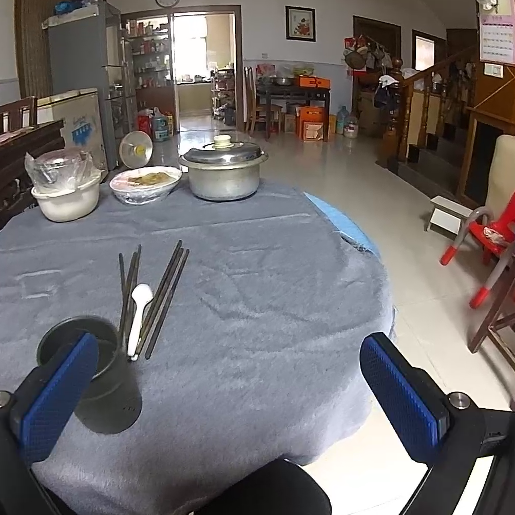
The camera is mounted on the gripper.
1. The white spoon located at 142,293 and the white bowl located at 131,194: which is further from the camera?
white bowl
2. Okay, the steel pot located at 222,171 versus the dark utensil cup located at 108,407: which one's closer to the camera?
dark utensil cup
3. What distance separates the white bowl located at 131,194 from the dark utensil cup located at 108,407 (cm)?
59
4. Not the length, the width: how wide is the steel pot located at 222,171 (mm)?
197
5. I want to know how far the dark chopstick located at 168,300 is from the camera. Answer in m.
0.45
